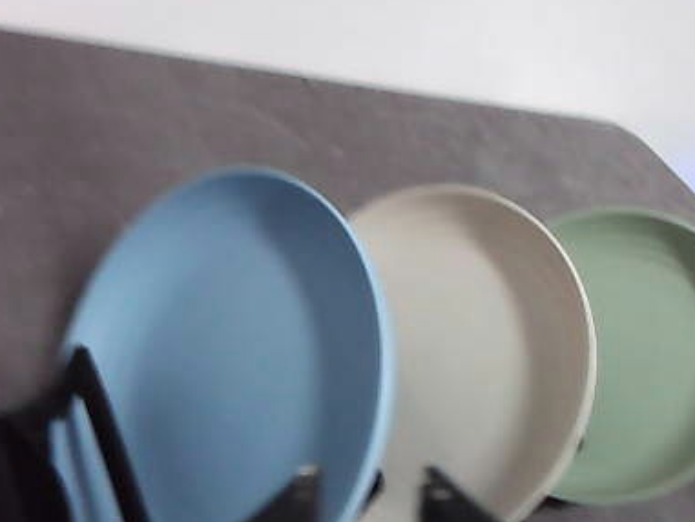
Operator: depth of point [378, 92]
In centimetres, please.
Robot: 94.2 cm
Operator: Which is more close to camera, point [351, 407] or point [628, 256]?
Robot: point [351, 407]
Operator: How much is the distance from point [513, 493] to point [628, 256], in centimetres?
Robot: 23.0 cm
